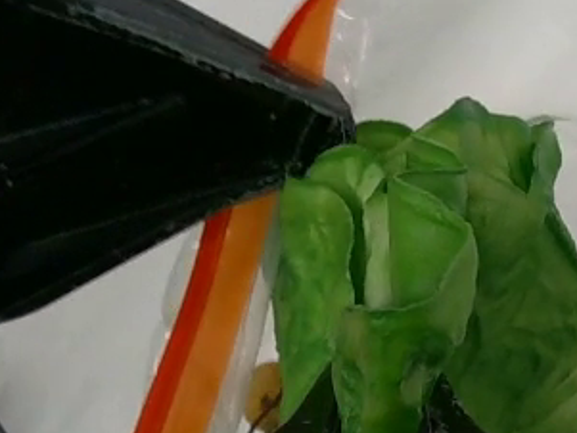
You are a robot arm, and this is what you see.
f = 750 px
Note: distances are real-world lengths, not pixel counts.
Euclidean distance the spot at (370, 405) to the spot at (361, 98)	37.0 centimeters.
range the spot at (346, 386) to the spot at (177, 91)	5.9 centimeters.
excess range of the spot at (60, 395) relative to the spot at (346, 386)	37.4 centimeters.
